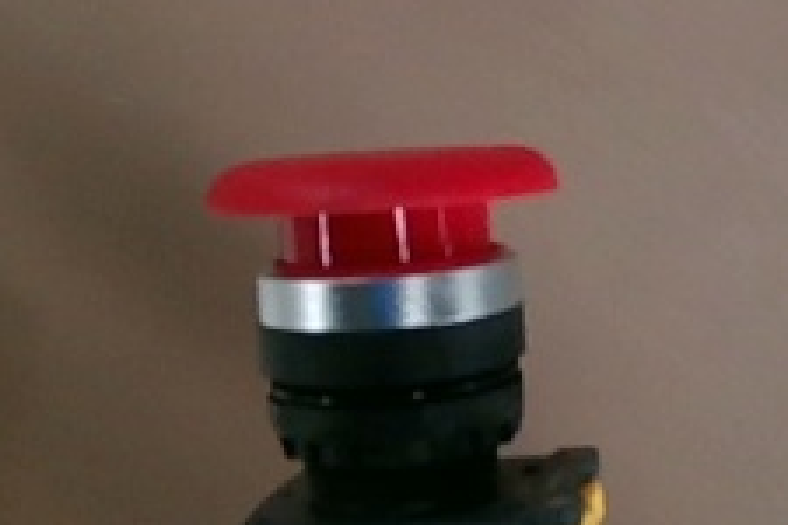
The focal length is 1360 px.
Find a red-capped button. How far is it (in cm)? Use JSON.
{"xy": [362, 211], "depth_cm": 14.9}
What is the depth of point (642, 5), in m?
0.44
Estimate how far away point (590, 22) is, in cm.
44.3
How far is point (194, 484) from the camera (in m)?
0.44
